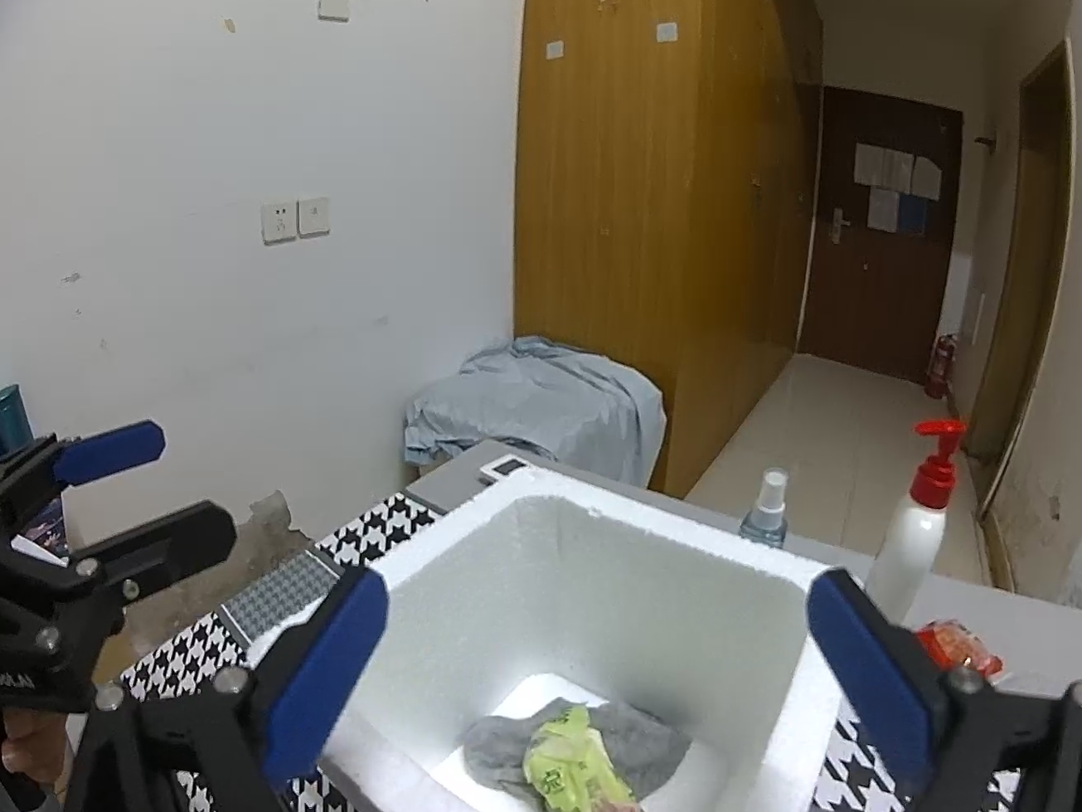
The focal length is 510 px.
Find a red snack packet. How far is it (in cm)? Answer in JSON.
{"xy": [948, 641], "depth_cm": 30.5}
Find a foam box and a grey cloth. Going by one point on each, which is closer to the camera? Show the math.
Foam box: at (555, 585), depth: about 26.7 cm
Grey cloth: at (555, 401), depth: about 131.1 cm
Comparison: 26.7 < 131.1
Answer: foam box
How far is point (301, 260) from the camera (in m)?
0.947
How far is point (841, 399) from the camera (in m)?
2.846
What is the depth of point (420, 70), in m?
1.017
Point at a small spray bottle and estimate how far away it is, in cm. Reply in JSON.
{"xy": [763, 525], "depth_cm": 34.3}
